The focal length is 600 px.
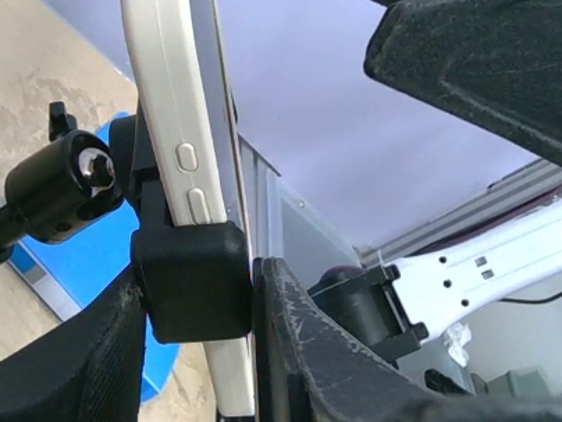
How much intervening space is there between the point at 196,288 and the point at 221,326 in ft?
0.040

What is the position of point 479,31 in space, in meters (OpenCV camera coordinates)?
(0.031, -0.028, 0.093)

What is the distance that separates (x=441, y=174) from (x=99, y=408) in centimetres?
75.0

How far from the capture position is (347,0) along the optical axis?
60.8cm

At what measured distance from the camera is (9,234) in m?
0.184

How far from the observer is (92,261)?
1.364ft

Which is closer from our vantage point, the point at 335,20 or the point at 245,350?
the point at 245,350

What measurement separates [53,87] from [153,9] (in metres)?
0.438

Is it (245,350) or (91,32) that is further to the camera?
(91,32)

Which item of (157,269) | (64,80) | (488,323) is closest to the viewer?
(157,269)

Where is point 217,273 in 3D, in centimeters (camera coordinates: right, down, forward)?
(-1.4, 1.3, 12.7)

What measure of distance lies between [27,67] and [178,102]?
0.426 meters

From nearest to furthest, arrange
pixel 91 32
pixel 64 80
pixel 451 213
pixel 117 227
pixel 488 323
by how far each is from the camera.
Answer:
1. pixel 117 227
2. pixel 64 80
3. pixel 91 32
4. pixel 451 213
5. pixel 488 323

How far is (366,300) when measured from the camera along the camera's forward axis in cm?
45.7

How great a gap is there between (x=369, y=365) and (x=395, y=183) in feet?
2.379

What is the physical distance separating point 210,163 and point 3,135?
1.175 ft

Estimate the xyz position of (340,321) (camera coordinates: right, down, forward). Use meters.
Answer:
(0.043, 0.082, 0.460)

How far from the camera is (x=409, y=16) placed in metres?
0.090

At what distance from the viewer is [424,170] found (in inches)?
30.80

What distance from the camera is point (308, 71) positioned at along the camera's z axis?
0.667 meters

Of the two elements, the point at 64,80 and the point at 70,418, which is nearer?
the point at 70,418

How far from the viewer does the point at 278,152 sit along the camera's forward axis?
750 mm

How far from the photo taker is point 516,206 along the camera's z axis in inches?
30.93
